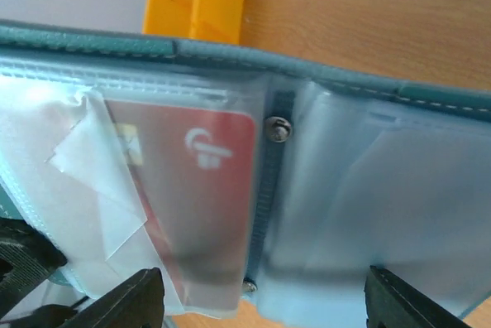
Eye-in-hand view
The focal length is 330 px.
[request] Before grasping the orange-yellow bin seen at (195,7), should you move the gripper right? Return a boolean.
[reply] False
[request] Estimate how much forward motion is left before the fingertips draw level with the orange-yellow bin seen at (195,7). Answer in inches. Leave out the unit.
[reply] 13.0
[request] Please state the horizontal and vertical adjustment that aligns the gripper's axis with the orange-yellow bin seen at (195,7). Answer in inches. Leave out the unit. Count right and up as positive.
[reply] (-3.1, 3.1)
